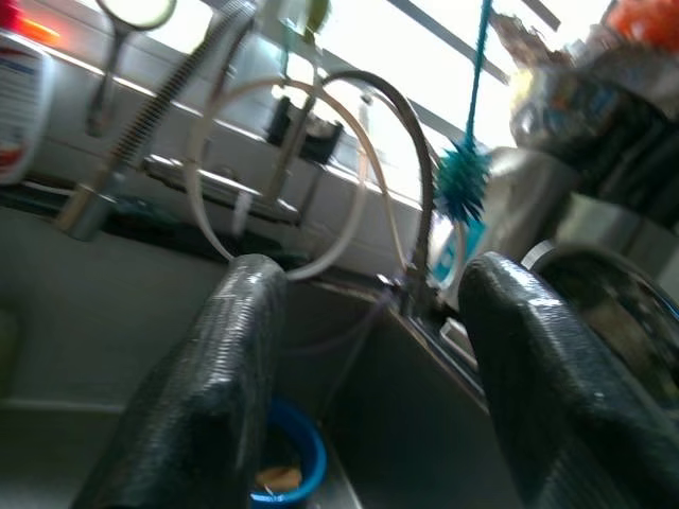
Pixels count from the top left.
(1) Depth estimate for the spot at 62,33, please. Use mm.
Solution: Roughly 422 millimetres.
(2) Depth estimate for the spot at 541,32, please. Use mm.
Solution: Roughly 496 millimetres.
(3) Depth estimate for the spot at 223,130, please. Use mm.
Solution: Roughly 493 millimetres.
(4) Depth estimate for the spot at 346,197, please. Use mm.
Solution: Roughly 571 millimetres.
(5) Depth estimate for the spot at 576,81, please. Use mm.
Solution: Roughly 485 millimetres.
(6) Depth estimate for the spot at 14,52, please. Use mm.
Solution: Roughly 354 millimetres.
